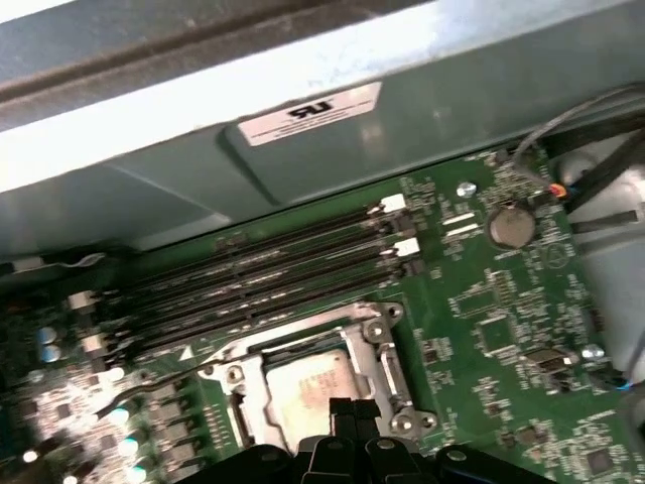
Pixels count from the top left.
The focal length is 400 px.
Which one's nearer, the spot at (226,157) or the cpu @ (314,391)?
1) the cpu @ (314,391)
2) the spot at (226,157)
2
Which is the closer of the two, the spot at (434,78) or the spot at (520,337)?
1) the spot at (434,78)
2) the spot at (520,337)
1
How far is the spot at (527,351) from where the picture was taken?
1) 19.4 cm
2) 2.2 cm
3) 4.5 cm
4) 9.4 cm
1
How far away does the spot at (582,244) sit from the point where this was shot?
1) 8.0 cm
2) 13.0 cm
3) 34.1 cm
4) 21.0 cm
4
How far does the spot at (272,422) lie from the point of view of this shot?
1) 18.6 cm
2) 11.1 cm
1
